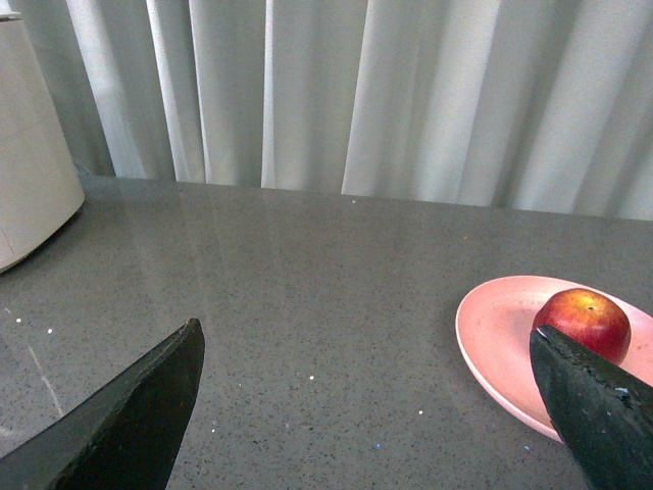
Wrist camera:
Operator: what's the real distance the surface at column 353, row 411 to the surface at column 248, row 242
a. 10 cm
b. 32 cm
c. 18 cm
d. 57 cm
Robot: b.
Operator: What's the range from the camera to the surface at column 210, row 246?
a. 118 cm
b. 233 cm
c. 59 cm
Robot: c.
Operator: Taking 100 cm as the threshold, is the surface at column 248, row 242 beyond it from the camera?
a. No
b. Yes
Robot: a.
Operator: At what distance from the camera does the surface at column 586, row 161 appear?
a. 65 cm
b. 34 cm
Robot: a.
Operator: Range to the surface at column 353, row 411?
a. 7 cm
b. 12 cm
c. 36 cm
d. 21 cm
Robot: c.
